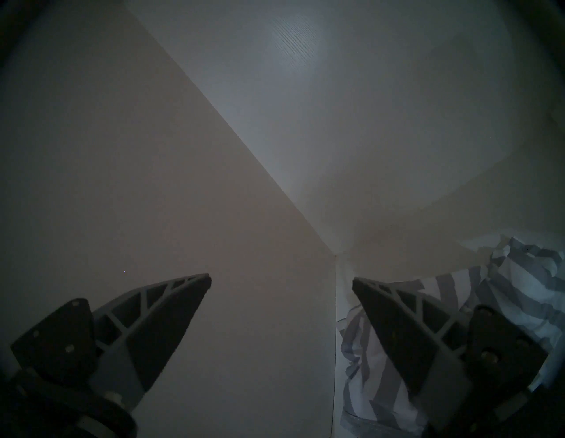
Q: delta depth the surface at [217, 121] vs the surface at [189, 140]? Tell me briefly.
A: by 0.085 metres
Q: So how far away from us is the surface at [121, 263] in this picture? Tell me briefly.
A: Around 0.179 metres.
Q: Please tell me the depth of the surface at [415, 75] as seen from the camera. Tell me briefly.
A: Around 0.335 metres.
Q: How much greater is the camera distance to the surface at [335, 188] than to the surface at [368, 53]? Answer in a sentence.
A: Depth difference is 0.124 metres.
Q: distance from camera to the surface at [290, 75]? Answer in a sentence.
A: I'd say 0.376 metres.
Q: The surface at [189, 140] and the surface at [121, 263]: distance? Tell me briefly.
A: Estimated: 0.217 metres.
